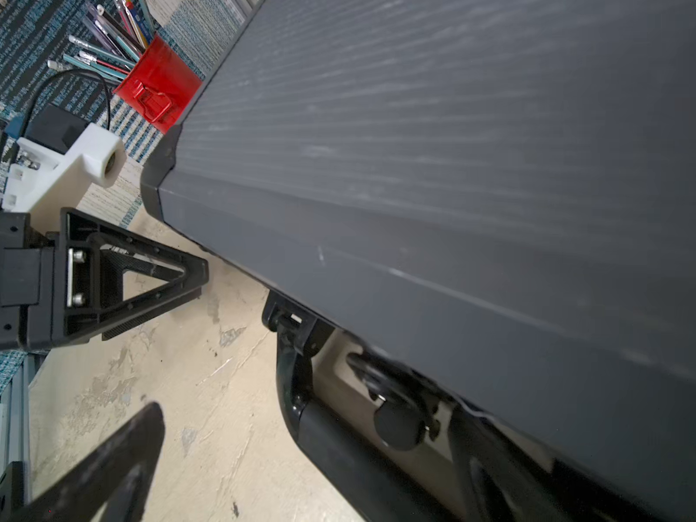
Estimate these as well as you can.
What is the up/down distance the TCP must travel in the tool frame to align with the black handle at (329, 438), in cm? Roughly is fine.
4 centimetres down.
How far should the end effector advance along its axis to be level with the black handle at (329, 438), in cm? Roughly is fine.
2 centimetres.
teleop check: sideways distance from claw to the black handle at (329, 438), in cm? Roughly is fine.
1 centimetre right.
